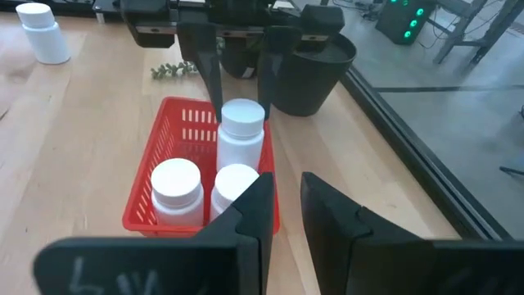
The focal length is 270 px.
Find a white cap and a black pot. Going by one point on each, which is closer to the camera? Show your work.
White cap: pixel (242, 111), depth ~ 21.5 cm
Black pot: pixel (312, 70), depth ~ 32.5 cm
Compare the depths: 21.5 < 32.5
Closer to the camera: white cap
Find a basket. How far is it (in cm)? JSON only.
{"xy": [182, 136], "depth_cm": 30.9}
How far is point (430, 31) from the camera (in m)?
3.084
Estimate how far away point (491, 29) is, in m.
2.806
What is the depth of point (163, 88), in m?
0.387
